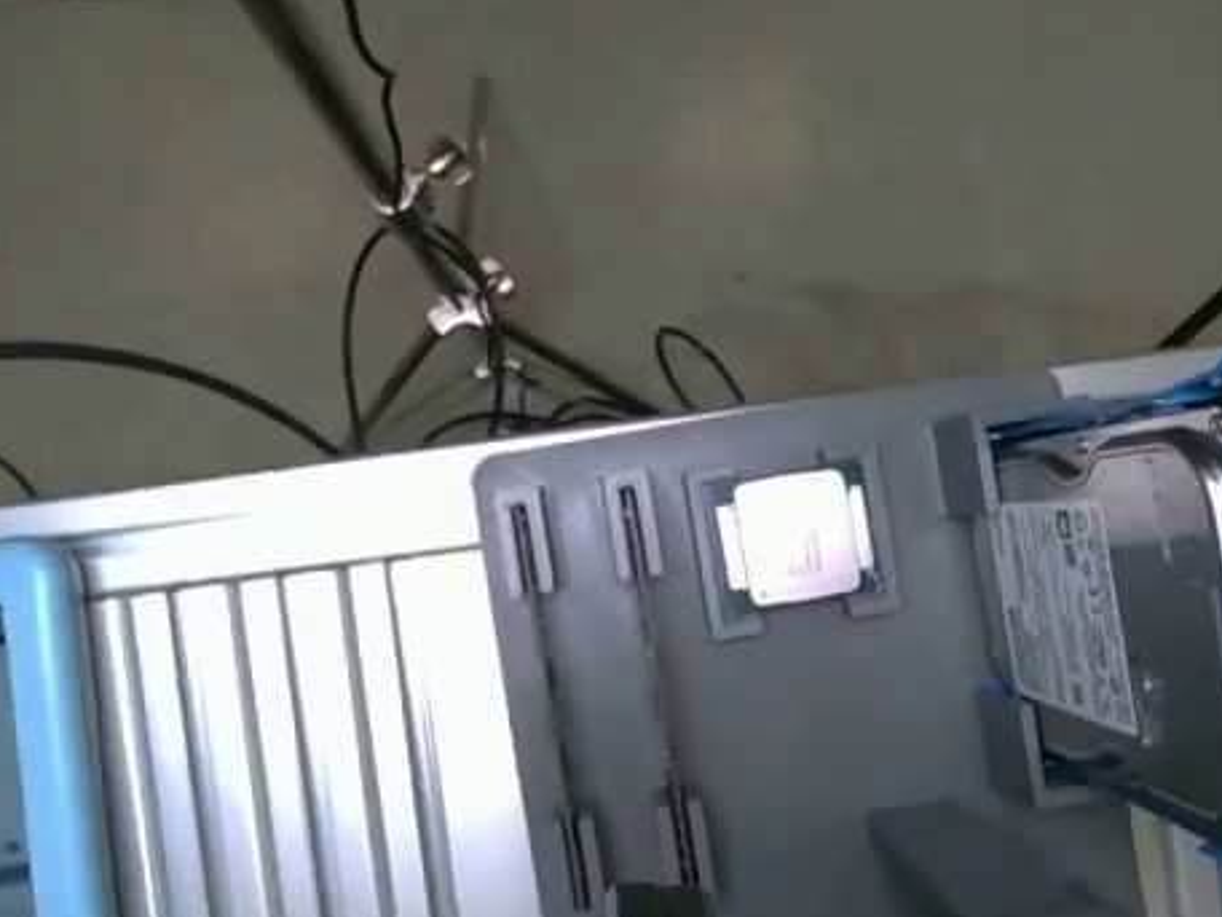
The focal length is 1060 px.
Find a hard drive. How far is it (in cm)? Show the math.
Location: (1153, 628)
Opposite edges: (1144, 420), (1215, 840)
Size in the image = √((1215 − 1144)² + (840 − 420)²) = 426 px
True size ≈ 9.9 cm
Distance from the camera = focal length × true size / size in the image = 1060 × 9.9 / 426 = 24.6 cm
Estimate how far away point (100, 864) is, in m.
0.349
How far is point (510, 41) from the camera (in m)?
1.226
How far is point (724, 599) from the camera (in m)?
0.356
